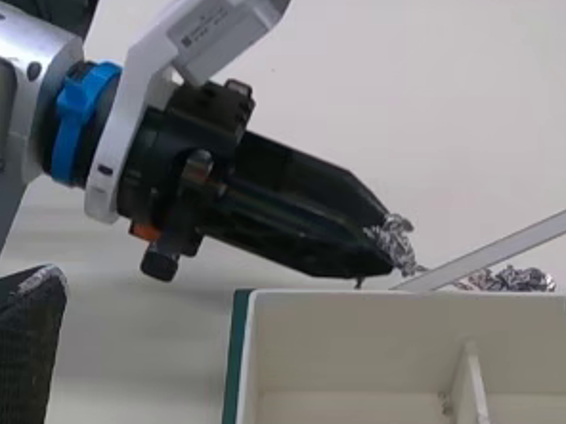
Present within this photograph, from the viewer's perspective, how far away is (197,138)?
260mm

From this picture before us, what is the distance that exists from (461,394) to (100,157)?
155 millimetres

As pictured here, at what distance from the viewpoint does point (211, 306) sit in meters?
0.335

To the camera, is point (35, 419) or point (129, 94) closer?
point (35, 419)

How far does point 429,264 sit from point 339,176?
8.3 cm

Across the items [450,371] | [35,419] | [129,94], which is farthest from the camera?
[450,371]

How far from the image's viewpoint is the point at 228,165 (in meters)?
0.266

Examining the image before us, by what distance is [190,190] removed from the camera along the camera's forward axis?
0.843ft

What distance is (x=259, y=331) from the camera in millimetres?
270

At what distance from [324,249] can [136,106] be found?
0.082m

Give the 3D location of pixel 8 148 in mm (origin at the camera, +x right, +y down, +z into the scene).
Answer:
(-99, -23, 268)

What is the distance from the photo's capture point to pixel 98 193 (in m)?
0.259

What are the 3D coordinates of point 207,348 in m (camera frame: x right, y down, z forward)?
(-0.032, 0.059, 0.318)

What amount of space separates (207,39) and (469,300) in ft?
0.409

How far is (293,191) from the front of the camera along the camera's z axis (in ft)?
0.918

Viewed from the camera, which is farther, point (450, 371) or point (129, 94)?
point (450, 371)

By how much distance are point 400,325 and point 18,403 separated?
0.202 meters

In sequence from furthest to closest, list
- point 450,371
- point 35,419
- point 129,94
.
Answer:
point 450,371
point 129,94
point 35,419

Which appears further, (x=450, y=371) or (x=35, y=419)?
(x=450, y=371)

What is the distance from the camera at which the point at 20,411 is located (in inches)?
3.22

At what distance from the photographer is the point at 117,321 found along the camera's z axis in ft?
1.081

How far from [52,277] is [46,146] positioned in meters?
0.186

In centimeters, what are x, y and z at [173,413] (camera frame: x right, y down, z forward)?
(-4.4, 8.0, 29.4)
